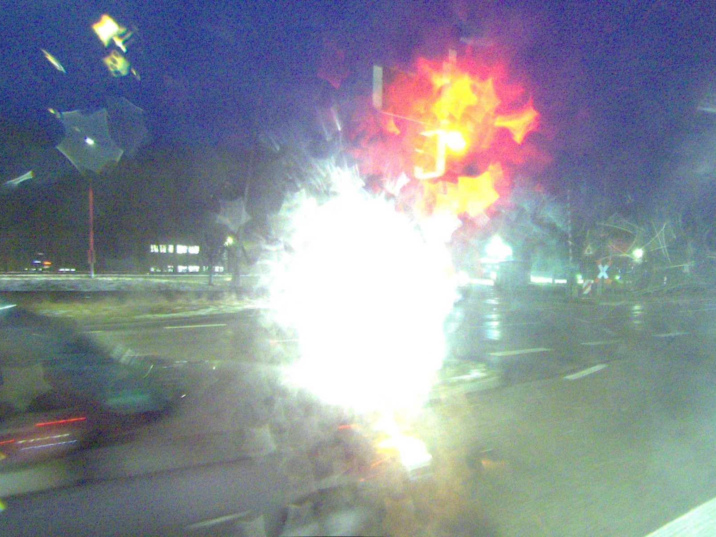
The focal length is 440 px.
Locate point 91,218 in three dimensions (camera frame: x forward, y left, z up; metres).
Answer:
(42.48, 26.44, 4.75)

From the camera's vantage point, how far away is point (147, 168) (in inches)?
1720

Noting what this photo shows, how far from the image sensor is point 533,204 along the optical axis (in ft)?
83.6

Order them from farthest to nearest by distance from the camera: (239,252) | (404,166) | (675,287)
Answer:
(675,287) → (239,252) → (404,166)

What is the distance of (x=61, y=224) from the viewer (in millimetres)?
46251

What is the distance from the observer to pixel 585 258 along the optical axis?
2442 cm

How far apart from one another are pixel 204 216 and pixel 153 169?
7627mm

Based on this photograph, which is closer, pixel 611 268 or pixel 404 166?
pixel 404 166

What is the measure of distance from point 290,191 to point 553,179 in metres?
31.7

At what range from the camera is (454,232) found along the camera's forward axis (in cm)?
610

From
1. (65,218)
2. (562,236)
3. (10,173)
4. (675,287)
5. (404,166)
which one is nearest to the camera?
(404,166)

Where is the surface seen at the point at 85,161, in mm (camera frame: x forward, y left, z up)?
(50066, 31824, 11948)

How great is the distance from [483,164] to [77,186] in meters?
56.7

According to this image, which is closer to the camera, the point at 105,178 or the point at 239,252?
the point at 239,252

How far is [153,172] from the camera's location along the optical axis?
146 feet

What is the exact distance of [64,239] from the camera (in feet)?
140

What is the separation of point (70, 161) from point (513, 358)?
52312 millimetres

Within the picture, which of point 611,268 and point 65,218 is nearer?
point 611,268

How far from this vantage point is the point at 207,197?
52.8 m

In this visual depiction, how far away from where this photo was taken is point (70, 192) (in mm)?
46632

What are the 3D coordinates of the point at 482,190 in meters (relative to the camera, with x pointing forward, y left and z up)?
(6.00, -1.67, 1.01)

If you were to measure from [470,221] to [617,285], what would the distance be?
21.5m

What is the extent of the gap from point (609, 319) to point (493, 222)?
21525 mm
